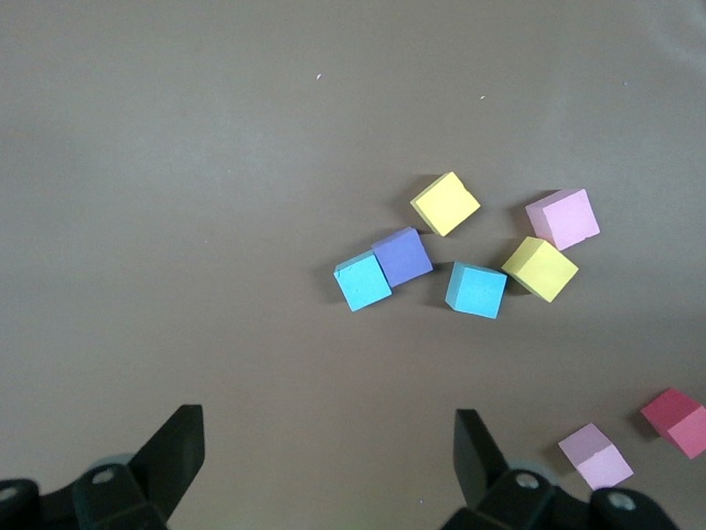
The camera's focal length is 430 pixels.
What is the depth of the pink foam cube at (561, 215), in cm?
57.6
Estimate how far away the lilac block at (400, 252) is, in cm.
57.6
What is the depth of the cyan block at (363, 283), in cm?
57.0
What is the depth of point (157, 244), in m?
0.622
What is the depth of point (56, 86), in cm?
58.8
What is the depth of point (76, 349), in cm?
64.7
